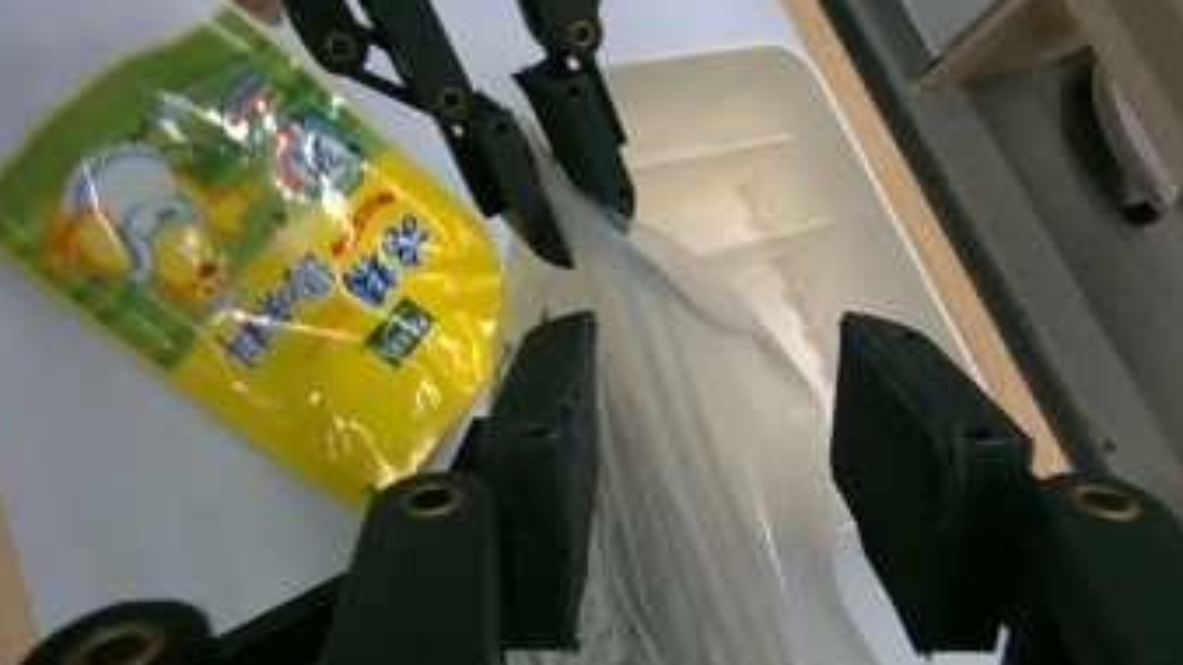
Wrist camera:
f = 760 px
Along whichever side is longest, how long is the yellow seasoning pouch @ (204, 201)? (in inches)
7.9 in
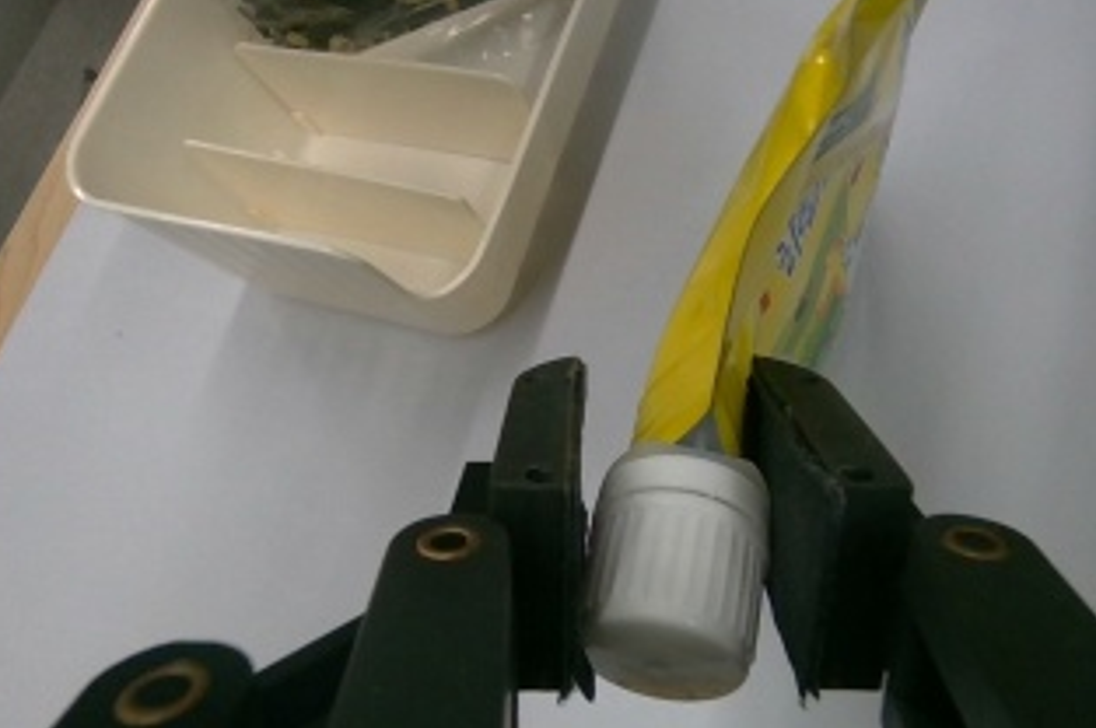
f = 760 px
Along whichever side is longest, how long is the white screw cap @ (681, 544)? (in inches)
1.1 in
